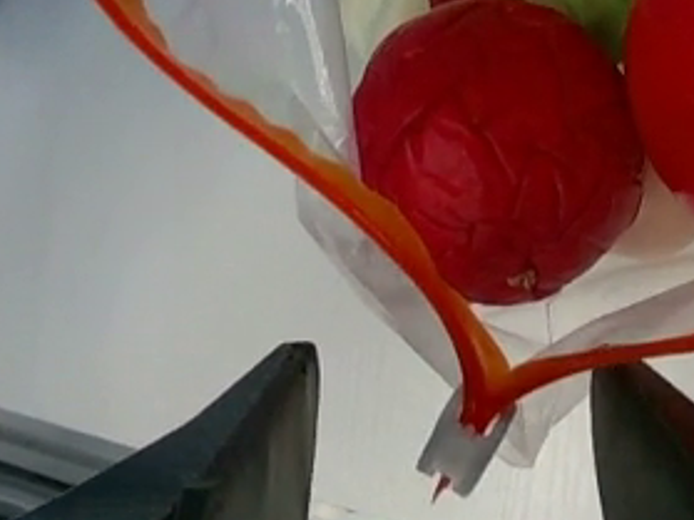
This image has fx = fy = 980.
Q: What is the distance between the camera and point x=526, y=192, in centimetres?
A: 18.7 centimetres
Q: Give me the direct distance from point x=252, y=53 to point x=252, y=175. (in centimetres)
A: 24.2 centimetres
Q: How far does point x=436, y=26 lie from the point of view of this shot, in centimetres?
A: 19.8 centimetres
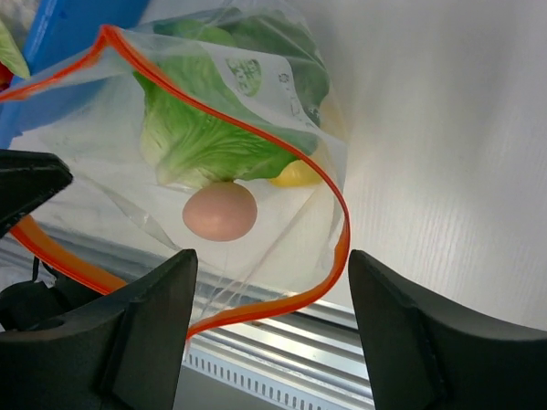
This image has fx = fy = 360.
Q: What is the distance between the camera and point x=426, y=208, in centimetres?
A: 32.2 centimetres
Q: Give me the direct distance from point x=426, y=208 to point x=69, y=202. (in centimetres)
A: 51.2 centimetres
Q: How far does point x=176, y=373 lie from the point of view of this shot, in centimetres?
A: 12.0 centimetres
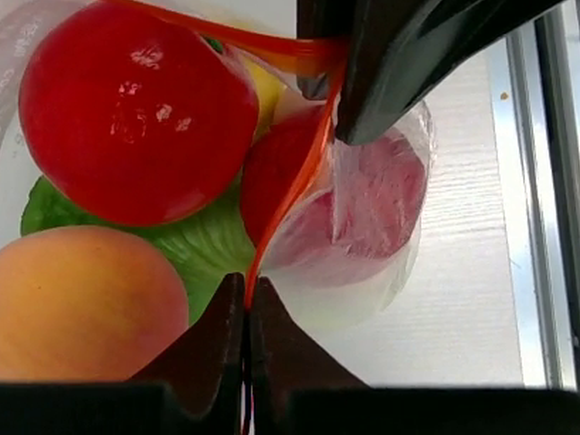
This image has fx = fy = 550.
Q: What is the distance between the camera and point x=255, y=362, in centimetres?
A: 9.0 centimetres
Q: Give me the direct distance from point x=78, y=306 to point x=57, y=115. (in centimetres)
A: 6.1 centimetres
Q: How far does point x=57, y=115 lie from the point of view of this shot, in centimetres?
A: 16.5 centimetres
